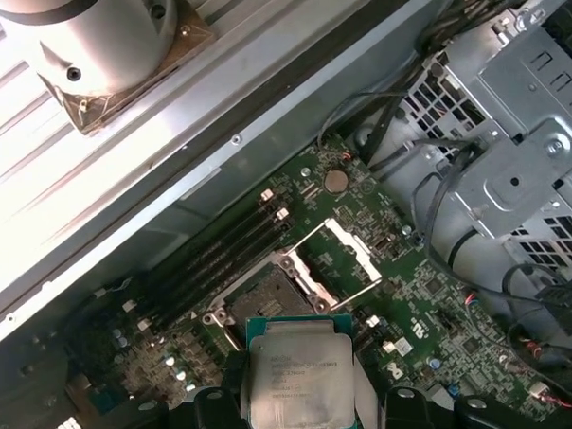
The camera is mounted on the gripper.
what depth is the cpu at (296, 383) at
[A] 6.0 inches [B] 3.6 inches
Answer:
[A]
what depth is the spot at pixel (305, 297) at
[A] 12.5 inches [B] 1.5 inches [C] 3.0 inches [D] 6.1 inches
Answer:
[A]
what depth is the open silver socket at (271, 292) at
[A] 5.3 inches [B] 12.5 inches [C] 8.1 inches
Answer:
[B]
